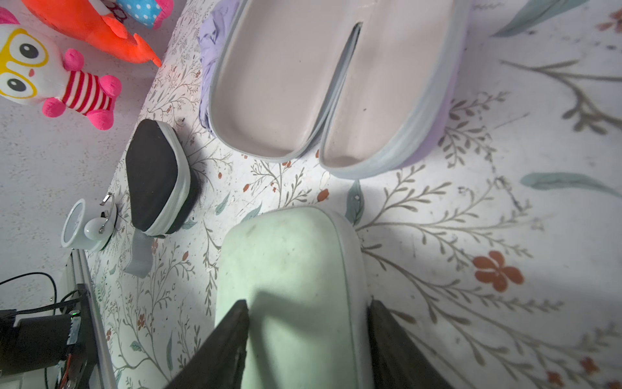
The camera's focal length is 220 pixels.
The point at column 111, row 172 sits 57 cm from the camera.
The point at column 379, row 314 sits 8 cm from the camera.
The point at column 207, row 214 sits 22 cm from the camera.
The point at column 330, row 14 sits 18 cm from the camera.
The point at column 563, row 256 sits 8 cm from the camera.
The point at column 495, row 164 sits 10 cm from the camera.
